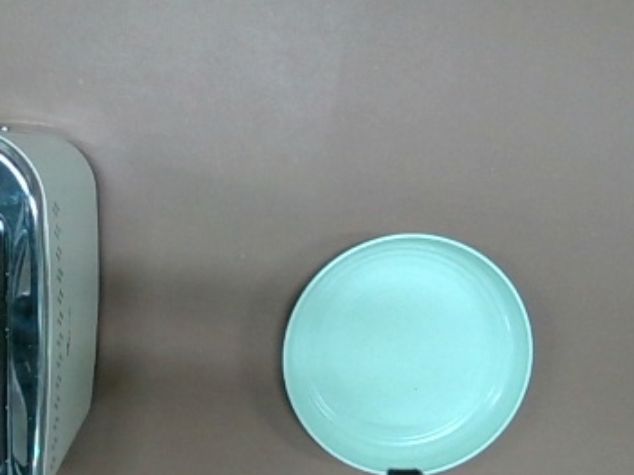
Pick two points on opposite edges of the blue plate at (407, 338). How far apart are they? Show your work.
Real size: about 19.8 cm
Opposite edges: (284, 353), (531, 353)
Apparent size = 531 - 284 = 247 px
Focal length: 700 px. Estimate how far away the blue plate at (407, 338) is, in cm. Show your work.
Depth = focal length * real size / apparent size = 700 * 19.8 / 247 = 56.1 cm
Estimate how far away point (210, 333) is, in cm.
57.3
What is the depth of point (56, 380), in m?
0.422
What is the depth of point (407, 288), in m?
0.563
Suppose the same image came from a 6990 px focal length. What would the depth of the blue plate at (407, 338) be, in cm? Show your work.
Depth = focal length * real size / apparent size = 6990 * 19.8 / 247 = 560.3 cm
